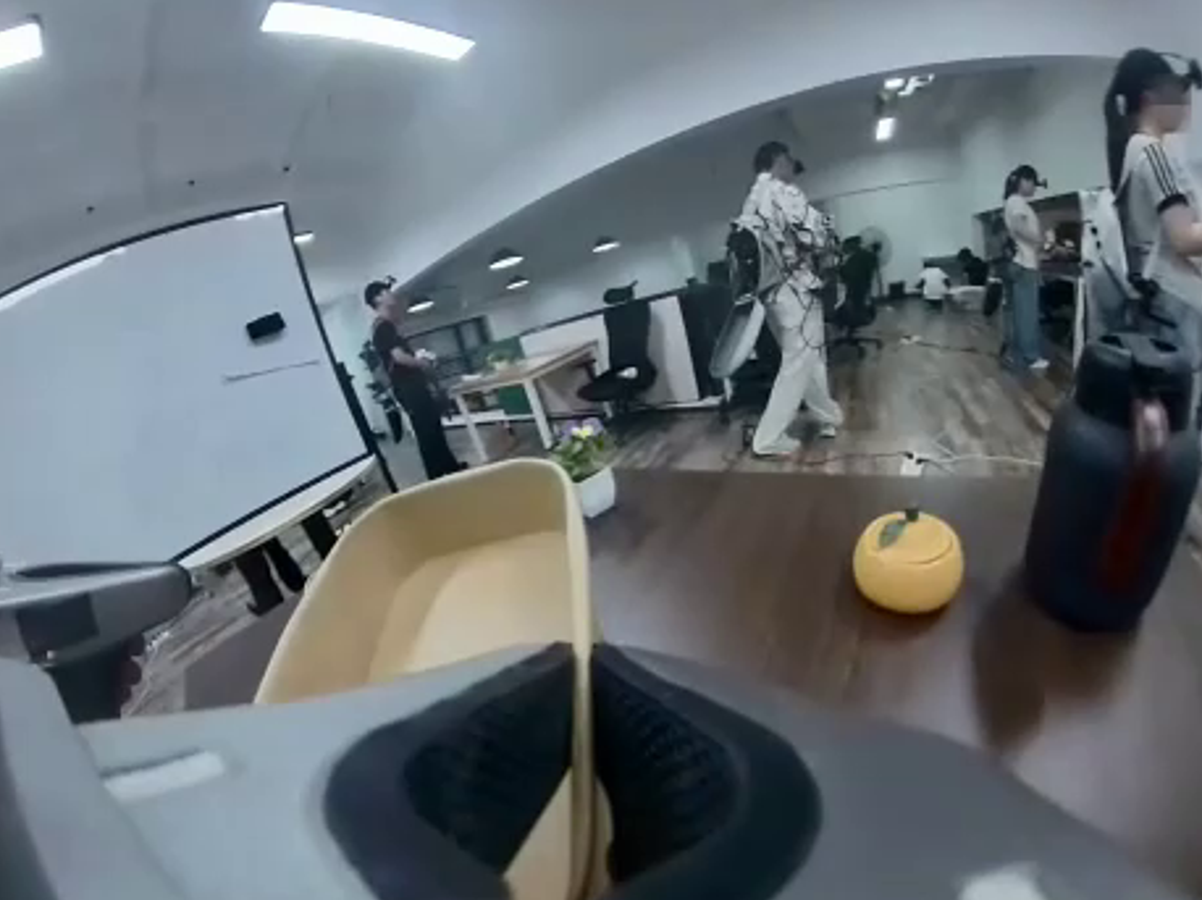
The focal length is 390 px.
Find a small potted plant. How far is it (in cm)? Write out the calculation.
Position in the image: (586, 444)
Opposite edges: (570, 427), (613, 506)
Size in the image = √((613 - 570)² + (506 - 427)²) = 90 px
Physical size ≈ 13.9 cm
Distance from the camera = focal length × physical size / size in the image = 390 × 13.9 / 90 = 60.2 cm
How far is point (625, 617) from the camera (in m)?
0.392
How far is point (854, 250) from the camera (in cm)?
306.8
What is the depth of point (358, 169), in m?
3.729
